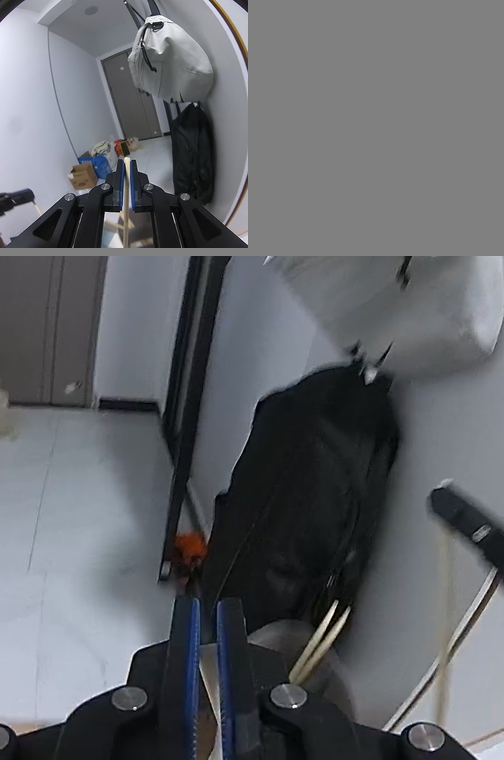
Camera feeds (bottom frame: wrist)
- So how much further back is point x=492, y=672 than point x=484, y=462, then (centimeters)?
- About 9.3 centimetres.
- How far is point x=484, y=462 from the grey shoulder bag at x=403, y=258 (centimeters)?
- About 22.5 centimetres.
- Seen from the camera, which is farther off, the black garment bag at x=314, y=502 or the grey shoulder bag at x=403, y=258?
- The black garment bag.
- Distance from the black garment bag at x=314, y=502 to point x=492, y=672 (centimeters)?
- About 34.7 centimetres.
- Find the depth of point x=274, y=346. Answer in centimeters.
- About 96.8 centimetres.
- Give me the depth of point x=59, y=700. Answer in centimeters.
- About 82.5 centimetres.
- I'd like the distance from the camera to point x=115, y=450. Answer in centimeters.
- About 193.9 centimetres.
